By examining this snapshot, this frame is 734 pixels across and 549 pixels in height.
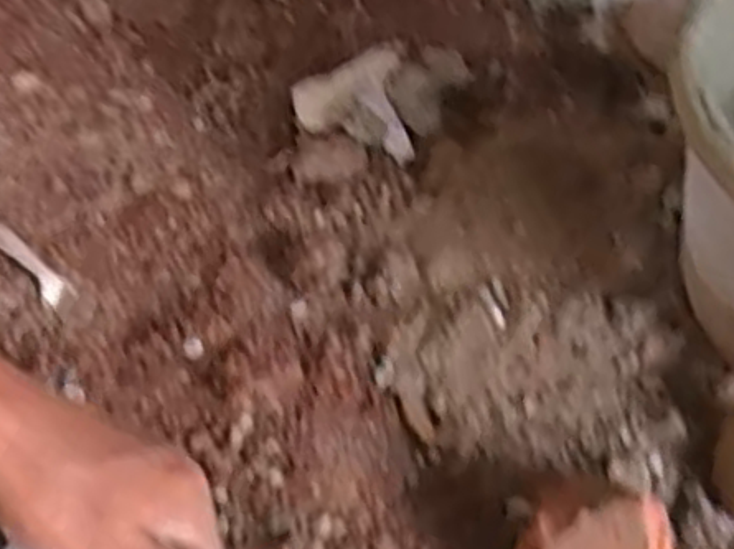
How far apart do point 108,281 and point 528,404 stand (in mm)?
269

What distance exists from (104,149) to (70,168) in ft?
0.088

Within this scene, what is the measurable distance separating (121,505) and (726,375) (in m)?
0.377

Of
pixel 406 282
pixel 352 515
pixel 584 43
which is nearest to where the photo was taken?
pixel 352 515

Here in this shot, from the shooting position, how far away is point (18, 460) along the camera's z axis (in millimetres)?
388

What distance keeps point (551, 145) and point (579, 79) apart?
0.349 ft

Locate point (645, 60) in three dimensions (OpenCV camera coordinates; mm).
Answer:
(215, -166, 783)

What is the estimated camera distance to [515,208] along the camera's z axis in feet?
2.208

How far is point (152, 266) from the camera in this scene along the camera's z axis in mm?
664

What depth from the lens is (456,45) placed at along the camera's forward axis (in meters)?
0.822

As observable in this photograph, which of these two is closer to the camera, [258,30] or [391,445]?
[391,445]

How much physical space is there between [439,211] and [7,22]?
37.8 centimetres

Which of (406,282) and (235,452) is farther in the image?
(406,282)

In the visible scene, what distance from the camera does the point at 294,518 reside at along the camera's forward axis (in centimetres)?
54.8

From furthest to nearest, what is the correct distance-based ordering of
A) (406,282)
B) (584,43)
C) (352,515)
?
(584,43), (406,282), (352,515)

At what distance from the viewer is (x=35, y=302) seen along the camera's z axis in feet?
2.089

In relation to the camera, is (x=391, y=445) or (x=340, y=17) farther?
(x=340, y=17)

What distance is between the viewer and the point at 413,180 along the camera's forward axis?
690 millimetres

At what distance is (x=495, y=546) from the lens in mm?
545

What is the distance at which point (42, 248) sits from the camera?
0.665 metres

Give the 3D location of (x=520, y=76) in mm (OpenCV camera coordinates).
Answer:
(120, -154, 797)

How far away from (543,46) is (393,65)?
0.157 m

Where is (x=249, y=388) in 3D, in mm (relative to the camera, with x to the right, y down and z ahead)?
(-65, 63, 591)
